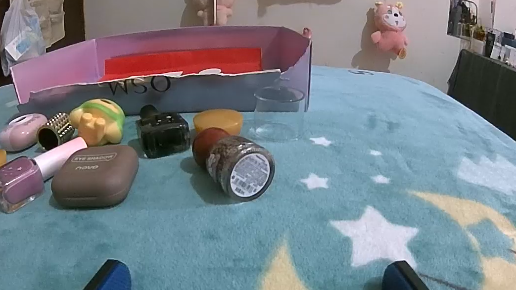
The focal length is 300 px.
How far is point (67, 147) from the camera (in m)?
0.181
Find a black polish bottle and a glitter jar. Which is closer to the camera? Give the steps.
Black polish bottle: pixel (163, 134), depth ≈ 19.5 cm
Glitter jar: pixel (240, 166), depth ≈ 15.1 cm
Comparison: 15.1 < 19.5
Closer: glitter jar
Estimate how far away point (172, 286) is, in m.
0.109
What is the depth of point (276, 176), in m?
0.179
